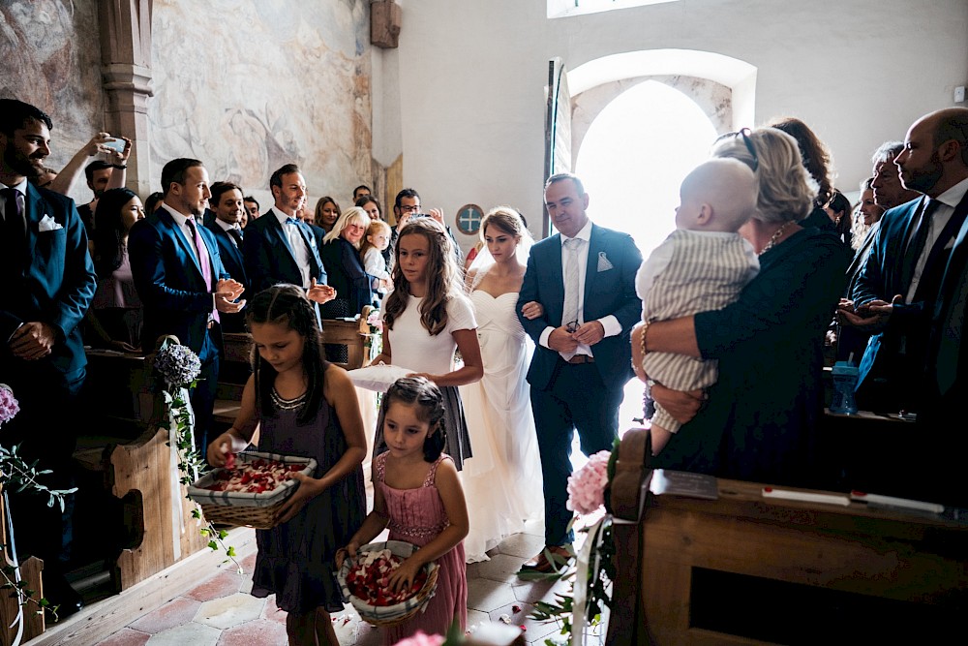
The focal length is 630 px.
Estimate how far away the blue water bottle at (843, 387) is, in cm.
258.8
